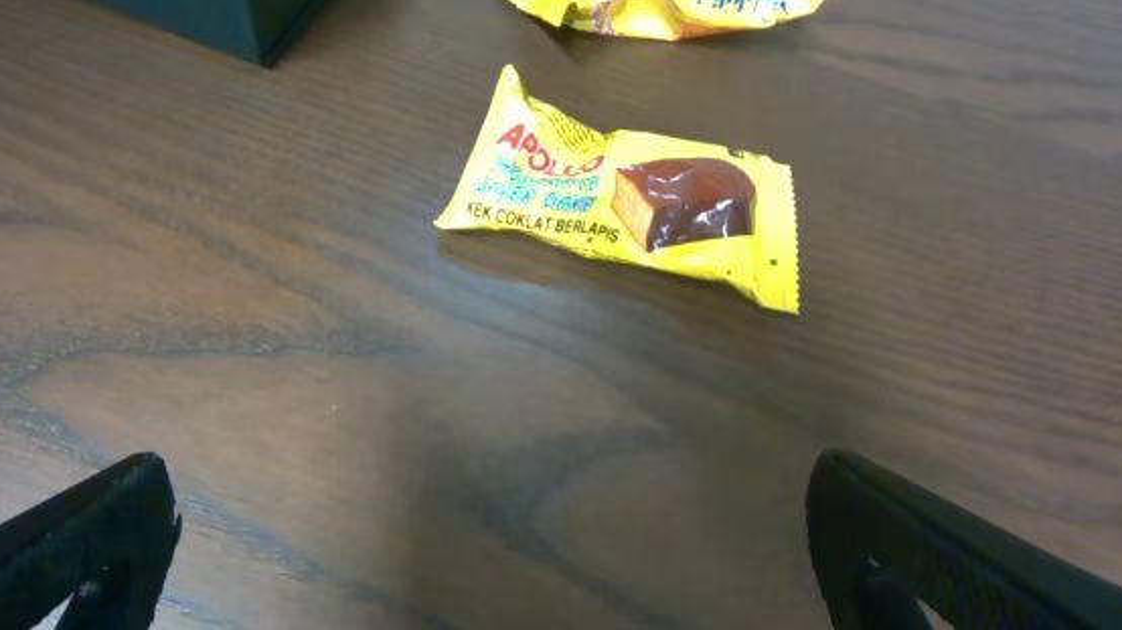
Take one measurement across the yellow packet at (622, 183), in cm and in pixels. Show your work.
Real size ≈ 10.2 cm
Endpoints: (475, 147), (794, 225)
Apparent size = √((794 - 475)² + (225 - 147)²) = 328 px
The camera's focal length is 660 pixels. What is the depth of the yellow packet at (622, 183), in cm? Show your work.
Distance = focal length × real size / apparent size = 660 × 10.2 / 328 = 20.5 cm
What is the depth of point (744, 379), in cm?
19.9
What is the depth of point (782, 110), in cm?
25.5
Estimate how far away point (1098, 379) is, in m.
0.22
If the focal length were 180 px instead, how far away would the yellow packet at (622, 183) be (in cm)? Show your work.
Distance = focal length × real size / apparent size = 180 × 10.2 / 328 = 5.6 cm
